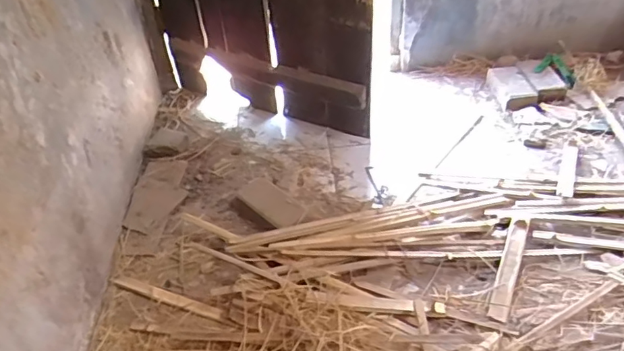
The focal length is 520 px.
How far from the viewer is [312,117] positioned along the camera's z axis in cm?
170.6

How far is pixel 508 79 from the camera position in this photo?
180.8 centimetres

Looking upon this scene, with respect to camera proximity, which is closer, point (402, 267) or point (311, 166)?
point (402, 267)

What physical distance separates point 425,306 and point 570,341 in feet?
0.982

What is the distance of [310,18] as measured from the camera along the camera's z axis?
168.3 cm

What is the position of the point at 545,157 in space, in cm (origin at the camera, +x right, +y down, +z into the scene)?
(69.6, -5.3, 154.3)

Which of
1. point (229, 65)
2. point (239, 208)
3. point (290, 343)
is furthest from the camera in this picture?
point (229, 65)

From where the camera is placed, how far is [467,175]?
1.452 metres

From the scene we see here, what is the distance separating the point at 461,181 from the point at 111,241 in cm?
94.7

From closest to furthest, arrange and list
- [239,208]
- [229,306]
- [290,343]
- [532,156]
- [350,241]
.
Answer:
[290,343], [229,306], [350,241], [239,208], [532,156]

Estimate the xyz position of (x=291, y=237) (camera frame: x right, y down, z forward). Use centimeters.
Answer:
(-5.2, 15.2, 126.7)

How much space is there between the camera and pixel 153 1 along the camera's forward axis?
178.2 cm

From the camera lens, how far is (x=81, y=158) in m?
1.185

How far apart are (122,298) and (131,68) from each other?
72.6 centimetres

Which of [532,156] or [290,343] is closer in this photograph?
[290,343]

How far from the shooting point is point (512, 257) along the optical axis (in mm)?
1213

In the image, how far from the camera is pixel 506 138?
1629 mm

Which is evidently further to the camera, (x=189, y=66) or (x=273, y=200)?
(x=189, y=66)

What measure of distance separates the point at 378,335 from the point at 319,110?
2.801 ft

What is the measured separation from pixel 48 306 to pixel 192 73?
3.479ft

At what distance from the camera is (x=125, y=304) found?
120.1cm

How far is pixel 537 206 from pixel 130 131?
1.164m

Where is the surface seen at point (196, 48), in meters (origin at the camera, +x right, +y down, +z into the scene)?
(-0.403, -0.441, 1.806)
